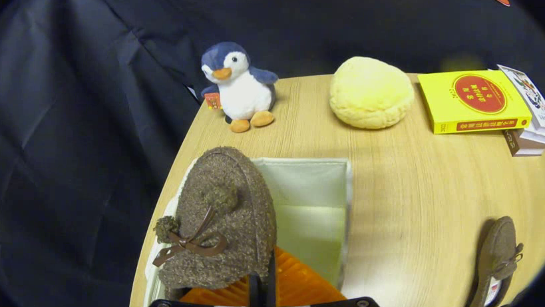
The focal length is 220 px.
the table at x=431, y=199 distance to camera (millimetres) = 288
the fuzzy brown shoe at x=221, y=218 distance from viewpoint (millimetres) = 122
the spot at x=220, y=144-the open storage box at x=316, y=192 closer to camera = open storage box at x=316, y=192
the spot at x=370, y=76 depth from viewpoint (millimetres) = 331
